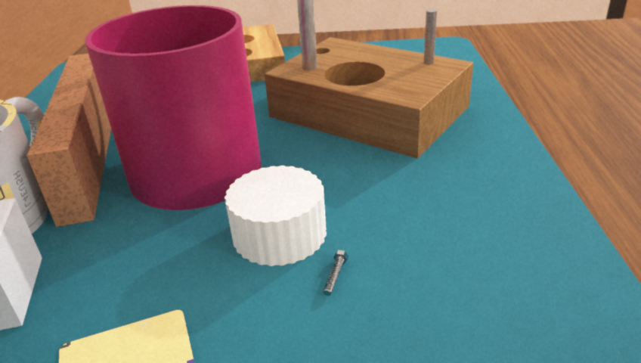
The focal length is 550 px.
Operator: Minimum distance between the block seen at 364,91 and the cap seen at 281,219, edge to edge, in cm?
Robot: 8.1
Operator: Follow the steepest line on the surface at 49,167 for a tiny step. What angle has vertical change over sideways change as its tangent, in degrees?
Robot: 90
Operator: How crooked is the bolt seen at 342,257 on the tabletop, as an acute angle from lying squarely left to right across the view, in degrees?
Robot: 73
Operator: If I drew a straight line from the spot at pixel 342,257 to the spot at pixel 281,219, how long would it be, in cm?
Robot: 3.7
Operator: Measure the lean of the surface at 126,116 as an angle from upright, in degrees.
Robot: 0
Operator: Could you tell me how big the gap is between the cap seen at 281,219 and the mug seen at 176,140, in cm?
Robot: 2.3
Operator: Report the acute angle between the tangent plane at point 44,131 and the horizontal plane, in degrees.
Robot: 0
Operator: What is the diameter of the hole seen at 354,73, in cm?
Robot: 4.3
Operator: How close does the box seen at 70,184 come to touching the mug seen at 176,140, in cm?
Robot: 1.7
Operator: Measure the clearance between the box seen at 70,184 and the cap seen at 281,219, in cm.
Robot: 8.6
